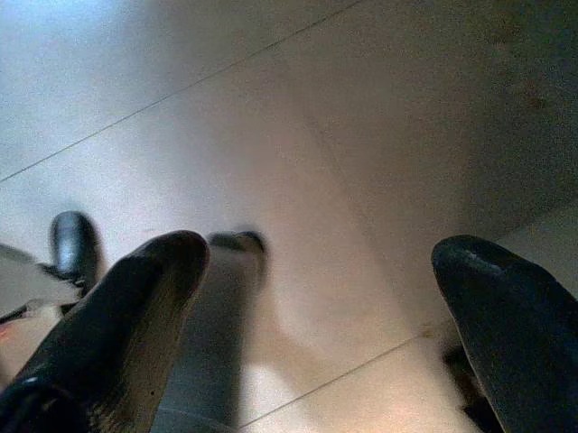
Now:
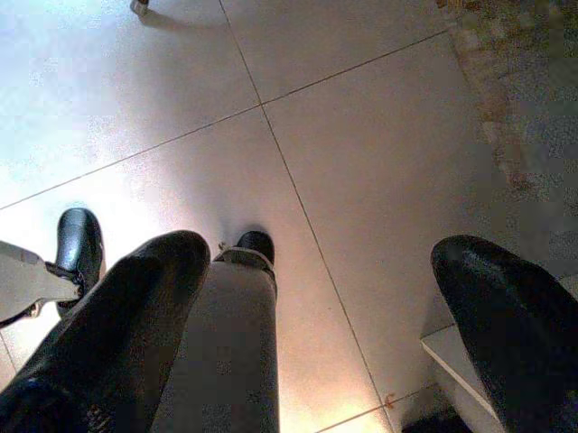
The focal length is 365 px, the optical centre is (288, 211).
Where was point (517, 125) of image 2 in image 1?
[527, 44]
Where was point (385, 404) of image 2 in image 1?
[423, 337]
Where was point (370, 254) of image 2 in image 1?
[394, 185]
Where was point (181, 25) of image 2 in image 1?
out of view
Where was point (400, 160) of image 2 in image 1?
[415, 88]
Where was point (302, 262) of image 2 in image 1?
[326, 200]
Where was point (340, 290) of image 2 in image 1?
[368, 225]
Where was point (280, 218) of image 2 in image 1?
[300, 157]
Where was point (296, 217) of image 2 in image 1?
[317, 154]
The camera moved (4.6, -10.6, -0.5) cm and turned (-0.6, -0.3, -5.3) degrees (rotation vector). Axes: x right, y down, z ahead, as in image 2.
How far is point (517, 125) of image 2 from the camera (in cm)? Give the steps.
In image 1: (527, 44)
Lens distortion: small
Without the rotation = (527, 44) rotated by (0.6, 0.3, 5.3) degrees = (546, 62)
Disparity in y = 62 - 125 = -63 px
Pixels from centre = 62 - 211 = -149 px
Depth = (focal length * move down - pixels from centre * move ahead) / disparity = (365 * (-10.6) - (-149) * (-0.5)) / (-63) = (-3869 - 74.5) / (-63) = -3943.5 / (-63) = 62.6 cm
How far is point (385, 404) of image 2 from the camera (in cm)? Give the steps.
In image 1: (423, 337)
Lens distortion: small
Without the rotation = (423, 337) rotated by (0.6, 0.3, 5.3) degrees = (413, 345)
Disparity in y = 345 - 404 = -59 px
Pixels from centre = 345 - 211 = 134 px
Depth = (focal length * move down - pixels from centre * move ahead) / disparity = (365 * (-10.6) - 134 * (-0.5)) / (-59) = (-3869 - (-67)) / (-59) = -3802 / (-59) = 64.4 cm
